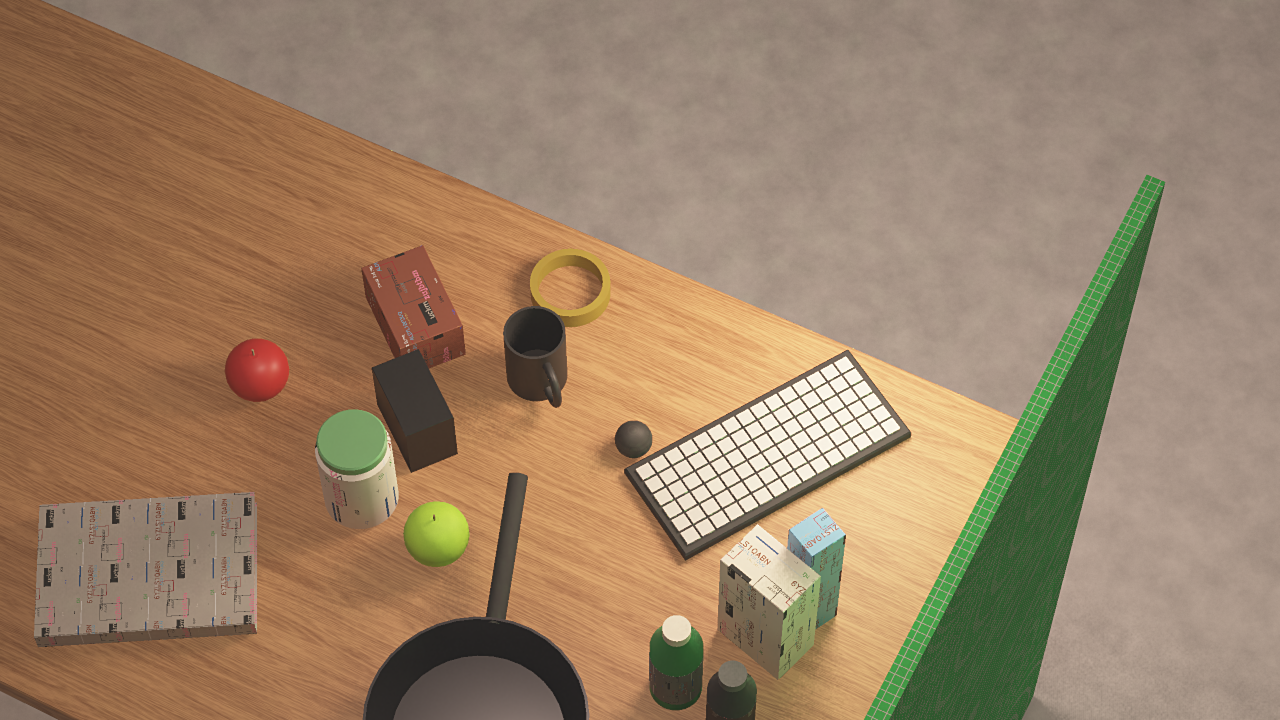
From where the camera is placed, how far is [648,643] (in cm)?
325.9

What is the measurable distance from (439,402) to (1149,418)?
49.99 inches

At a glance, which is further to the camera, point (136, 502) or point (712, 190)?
point (712, 190)

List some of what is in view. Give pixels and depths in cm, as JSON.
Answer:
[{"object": "bottle", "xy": [731, 693], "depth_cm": 310.1}]

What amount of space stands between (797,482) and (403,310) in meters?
0.489

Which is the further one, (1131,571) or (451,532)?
(1131,571)

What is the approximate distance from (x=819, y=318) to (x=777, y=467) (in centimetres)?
93.8

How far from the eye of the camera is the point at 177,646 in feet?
10.693

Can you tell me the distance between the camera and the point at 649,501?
3.335 metres

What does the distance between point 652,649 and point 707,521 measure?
0.737 ft

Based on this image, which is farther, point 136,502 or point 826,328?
point 826,328

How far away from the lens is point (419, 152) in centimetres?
442.1

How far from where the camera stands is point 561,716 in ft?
10.532

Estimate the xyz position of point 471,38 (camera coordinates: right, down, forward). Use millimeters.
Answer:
(-255, -486, 4530)

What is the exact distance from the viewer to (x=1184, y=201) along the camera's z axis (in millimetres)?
4371

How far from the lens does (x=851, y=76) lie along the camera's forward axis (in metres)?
4.490

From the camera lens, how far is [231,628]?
3252 mm

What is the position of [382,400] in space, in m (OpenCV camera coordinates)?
(-0.289, 0.045, 3.363)
